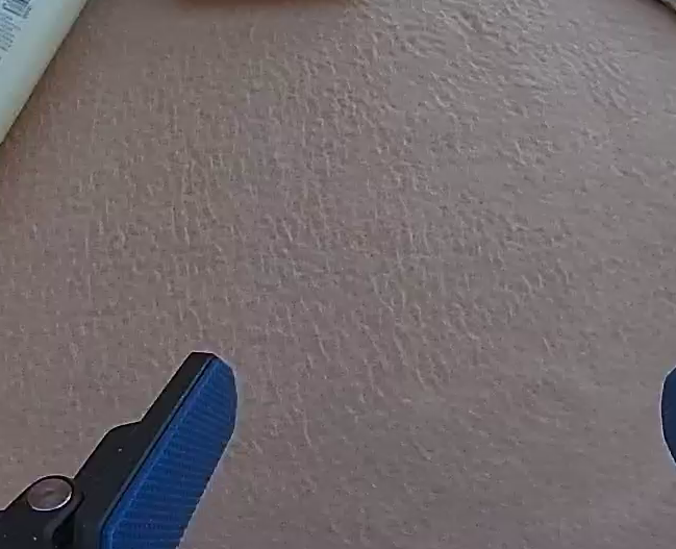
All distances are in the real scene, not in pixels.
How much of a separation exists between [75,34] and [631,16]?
217 mm

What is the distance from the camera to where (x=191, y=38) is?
0.20 metres

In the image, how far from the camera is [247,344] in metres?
0.17

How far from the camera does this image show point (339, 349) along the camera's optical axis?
174 millimetres

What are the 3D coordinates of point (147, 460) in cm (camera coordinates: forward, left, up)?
(8.8, 2.8, -2.7)

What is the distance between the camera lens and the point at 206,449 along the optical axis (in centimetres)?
10.8

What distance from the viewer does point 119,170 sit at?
0.607ft

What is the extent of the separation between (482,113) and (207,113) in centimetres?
9.0

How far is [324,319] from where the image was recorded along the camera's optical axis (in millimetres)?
177

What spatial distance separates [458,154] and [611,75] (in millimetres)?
75

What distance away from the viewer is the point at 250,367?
171 millimetres

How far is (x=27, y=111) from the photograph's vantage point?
0.618ft

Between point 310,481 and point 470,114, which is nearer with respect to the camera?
point 310,481

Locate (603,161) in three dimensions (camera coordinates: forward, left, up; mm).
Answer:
(202, -90, 37)

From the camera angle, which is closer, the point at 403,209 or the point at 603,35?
the point at 403,209

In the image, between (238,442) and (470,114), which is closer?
(238,442)

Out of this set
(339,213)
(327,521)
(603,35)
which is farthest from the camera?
(603,35)

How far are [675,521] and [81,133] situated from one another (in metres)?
0.22

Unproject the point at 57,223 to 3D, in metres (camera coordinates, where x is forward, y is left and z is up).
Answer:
(0.178, 0.084, 0.013)

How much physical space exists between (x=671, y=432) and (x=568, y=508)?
72 mm

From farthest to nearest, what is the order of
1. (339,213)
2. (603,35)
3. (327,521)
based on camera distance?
(603,35)
(339,213)
(327,521)

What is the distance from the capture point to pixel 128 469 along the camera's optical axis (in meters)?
0.09

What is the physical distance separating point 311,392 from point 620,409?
90 mm
